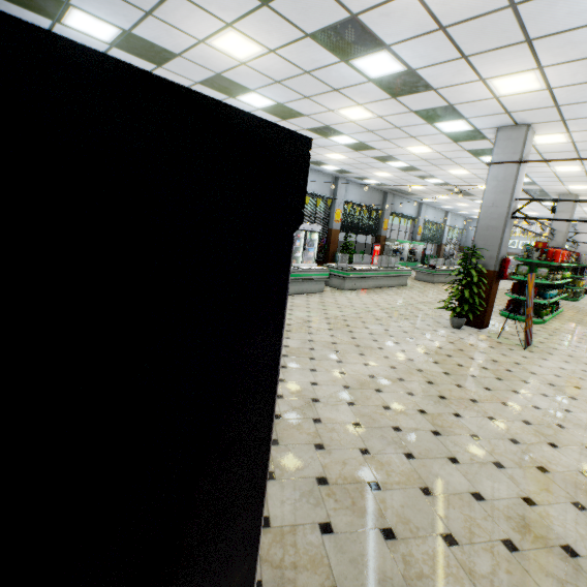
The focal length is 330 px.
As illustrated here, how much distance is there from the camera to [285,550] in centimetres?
212

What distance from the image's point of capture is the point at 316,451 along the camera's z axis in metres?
3.11

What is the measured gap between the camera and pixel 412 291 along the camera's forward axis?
13.7 meters

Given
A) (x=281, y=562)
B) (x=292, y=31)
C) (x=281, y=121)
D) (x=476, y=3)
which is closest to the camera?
(x=281, y=562)

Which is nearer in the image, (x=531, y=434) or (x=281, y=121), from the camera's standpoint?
(x=531, y=434)

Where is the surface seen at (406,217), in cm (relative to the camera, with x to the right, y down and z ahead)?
(830, -554, 2393)

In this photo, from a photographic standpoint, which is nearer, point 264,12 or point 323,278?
point 264,12

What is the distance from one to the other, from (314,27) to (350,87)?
2.07m

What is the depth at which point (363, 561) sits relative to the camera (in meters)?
2.09

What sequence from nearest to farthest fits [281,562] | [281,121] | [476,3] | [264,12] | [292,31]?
[281,562] < [476,3] < [264,12] < [292,31] < [281,121]

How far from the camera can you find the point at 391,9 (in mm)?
4402

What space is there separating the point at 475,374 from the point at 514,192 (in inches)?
199

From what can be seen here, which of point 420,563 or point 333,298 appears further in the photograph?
point 333,298

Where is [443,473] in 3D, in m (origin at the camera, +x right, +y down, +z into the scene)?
(1.38, 1.65, 2.96)

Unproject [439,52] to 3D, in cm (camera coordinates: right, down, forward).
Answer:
(232, -382, 520)

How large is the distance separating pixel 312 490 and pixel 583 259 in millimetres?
20449

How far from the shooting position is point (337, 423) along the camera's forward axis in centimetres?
360

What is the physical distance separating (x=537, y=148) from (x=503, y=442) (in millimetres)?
9192

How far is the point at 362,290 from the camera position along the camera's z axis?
1249cm

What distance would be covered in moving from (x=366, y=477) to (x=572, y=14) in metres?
5.92

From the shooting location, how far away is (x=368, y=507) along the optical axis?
251 centimetres

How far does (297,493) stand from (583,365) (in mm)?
7057

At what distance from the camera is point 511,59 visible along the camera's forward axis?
16.8 feet
